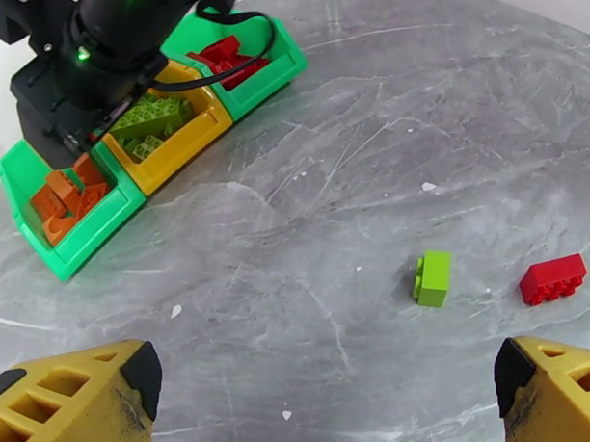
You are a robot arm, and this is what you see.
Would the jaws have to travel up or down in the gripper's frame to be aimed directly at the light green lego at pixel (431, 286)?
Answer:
down
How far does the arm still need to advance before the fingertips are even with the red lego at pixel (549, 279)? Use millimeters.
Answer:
130
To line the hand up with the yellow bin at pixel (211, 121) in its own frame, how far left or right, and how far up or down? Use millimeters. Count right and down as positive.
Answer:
[-121, 58]
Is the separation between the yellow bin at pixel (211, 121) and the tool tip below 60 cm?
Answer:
Yes
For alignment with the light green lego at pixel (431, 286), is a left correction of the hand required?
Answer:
No
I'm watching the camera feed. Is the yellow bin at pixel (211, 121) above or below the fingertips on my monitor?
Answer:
Above
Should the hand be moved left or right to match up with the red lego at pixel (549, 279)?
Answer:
right
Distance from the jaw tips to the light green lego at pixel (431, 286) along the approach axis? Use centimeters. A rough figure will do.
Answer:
14
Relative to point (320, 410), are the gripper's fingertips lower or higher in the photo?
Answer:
Higher
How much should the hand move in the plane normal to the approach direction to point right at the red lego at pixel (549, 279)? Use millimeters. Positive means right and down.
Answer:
[161, 107]
